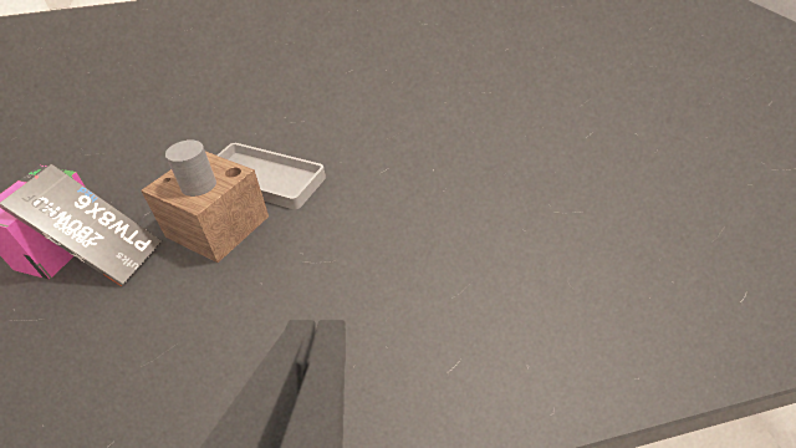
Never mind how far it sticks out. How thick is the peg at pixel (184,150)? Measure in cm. 3.2
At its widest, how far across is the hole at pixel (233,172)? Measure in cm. 1.5
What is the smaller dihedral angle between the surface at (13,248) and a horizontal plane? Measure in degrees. 90
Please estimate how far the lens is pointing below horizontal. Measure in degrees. 44
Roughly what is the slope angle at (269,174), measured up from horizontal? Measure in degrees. 0
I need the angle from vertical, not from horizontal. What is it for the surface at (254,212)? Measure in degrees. 0
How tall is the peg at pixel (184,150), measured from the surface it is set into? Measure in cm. 3.9
